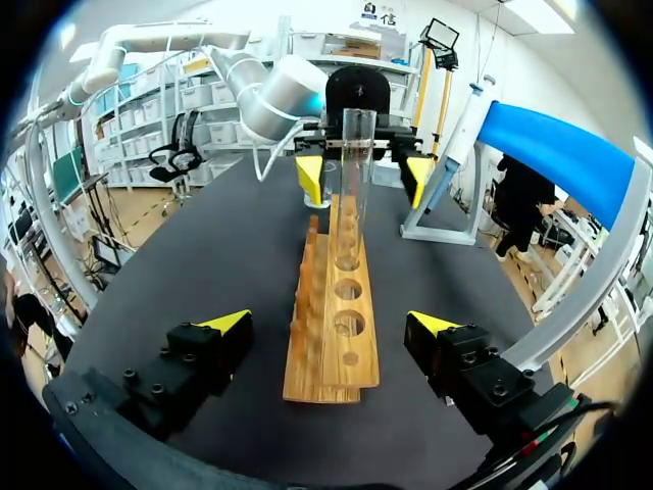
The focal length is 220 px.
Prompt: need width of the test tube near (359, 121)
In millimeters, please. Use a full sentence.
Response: A grasp on the test tube near (359, 121) requires a jaw opening of about 19 millimeters.

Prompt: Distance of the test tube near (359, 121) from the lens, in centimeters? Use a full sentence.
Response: From the viewpoint of this photo, the test tube near (359, 121) is 12.0 centimeters away.

